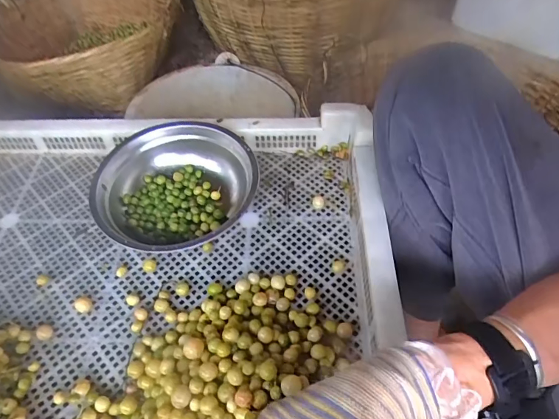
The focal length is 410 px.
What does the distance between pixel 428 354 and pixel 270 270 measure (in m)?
0.210

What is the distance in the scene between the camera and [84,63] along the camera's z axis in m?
0.954

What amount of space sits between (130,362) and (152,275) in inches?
3.71

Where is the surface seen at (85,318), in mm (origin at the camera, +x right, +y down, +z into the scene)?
(-199, 112, 423)

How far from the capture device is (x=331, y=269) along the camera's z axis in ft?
1.441

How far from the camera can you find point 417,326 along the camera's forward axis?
0.491m

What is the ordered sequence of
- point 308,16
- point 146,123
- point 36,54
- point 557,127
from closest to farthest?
point 146,123, point 557,127, point 308,16, point 36,54

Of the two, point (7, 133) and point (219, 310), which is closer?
point (219, 310)

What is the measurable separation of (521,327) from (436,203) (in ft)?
0.466

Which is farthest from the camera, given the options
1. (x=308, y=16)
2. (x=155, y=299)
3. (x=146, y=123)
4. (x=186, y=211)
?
(x=308, y=16)

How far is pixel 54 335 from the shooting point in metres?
0.412

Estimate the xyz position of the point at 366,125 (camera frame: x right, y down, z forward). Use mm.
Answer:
(105, -100, 495)

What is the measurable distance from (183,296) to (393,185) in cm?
24.5

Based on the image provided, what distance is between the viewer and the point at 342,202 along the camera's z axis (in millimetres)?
497

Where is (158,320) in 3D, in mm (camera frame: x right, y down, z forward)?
(-123, 112, 418)

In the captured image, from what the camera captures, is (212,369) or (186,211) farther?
(186,211)

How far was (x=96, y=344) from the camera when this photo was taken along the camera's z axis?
40.7 centimetres

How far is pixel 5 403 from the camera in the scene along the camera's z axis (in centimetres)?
35.9

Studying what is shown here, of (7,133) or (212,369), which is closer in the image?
(212,369)

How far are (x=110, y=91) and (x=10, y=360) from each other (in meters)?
0.806

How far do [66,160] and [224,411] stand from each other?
16.38 inches

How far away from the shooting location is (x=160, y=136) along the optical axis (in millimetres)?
518

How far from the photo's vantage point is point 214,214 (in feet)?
1.589
